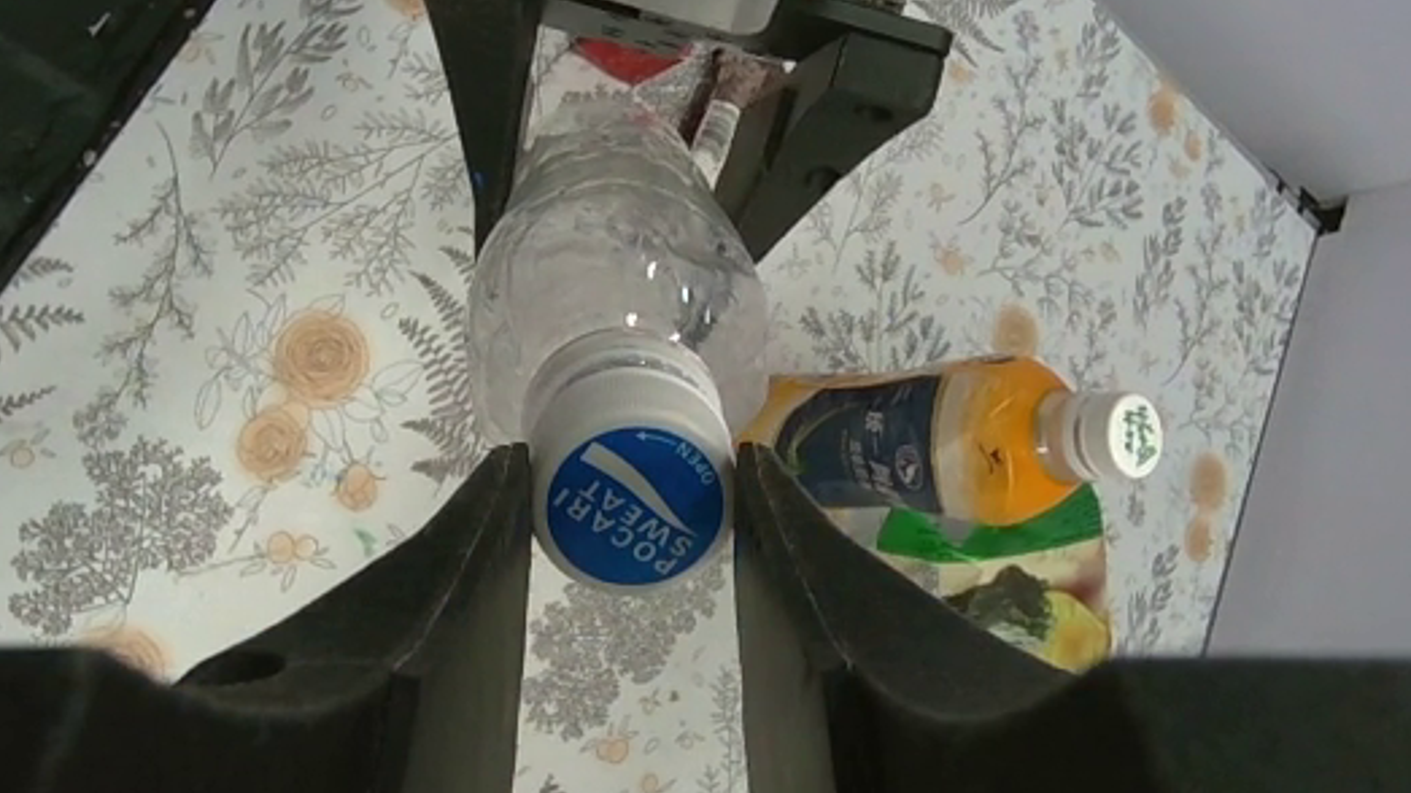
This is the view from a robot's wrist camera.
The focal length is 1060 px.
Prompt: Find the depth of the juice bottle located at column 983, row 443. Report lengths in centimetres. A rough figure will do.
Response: I'd estimate 38cm.

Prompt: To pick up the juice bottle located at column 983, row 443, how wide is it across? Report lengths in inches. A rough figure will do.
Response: Looks like 2in.

